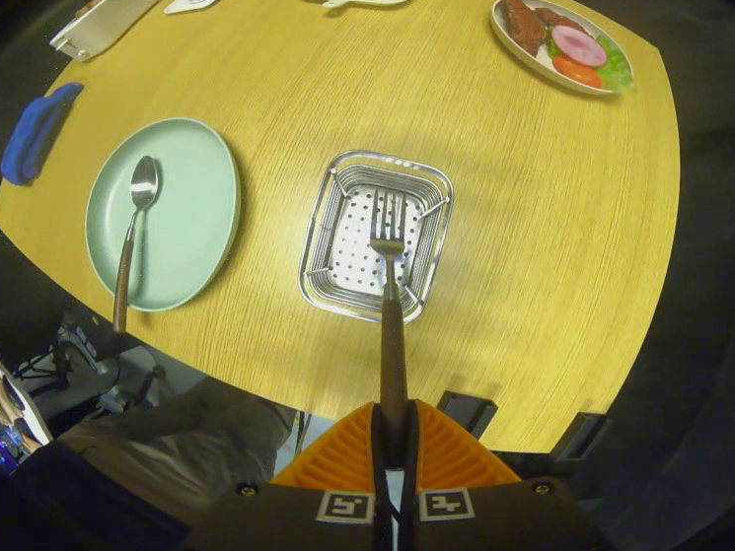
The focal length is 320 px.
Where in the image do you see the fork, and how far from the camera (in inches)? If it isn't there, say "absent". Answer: column 390, row 307, 7 inches
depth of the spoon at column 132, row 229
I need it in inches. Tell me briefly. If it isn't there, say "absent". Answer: Approximately 11 inches.
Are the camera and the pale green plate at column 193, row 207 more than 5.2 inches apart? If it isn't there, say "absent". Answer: yes
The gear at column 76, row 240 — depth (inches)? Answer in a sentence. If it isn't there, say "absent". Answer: absent
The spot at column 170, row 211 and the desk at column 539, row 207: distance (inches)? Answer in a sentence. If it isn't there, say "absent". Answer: It's about 15 inches.
